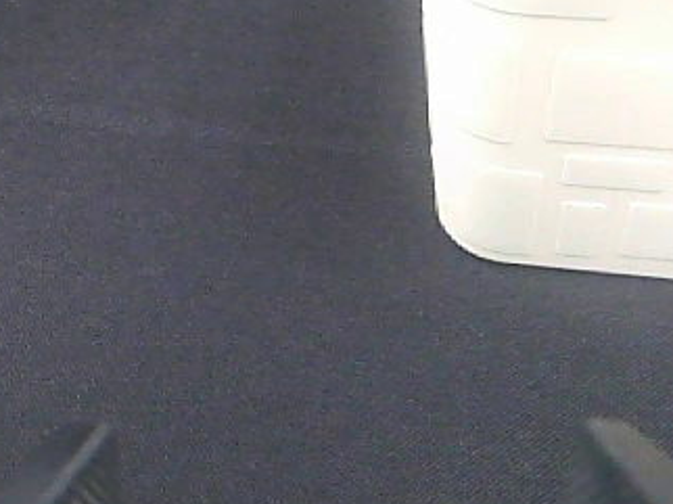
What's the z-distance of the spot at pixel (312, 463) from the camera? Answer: About 397 millimetres.
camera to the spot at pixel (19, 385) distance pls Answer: About 424 millimetres.
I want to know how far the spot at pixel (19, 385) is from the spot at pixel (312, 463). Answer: About 124 millimetres.
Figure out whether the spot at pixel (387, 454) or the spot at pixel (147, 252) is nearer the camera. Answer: The spot at pixel (387, 454).
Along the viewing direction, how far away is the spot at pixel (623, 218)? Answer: About 417 millimetres.
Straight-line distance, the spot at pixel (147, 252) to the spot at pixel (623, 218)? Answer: About 204 millimetres.
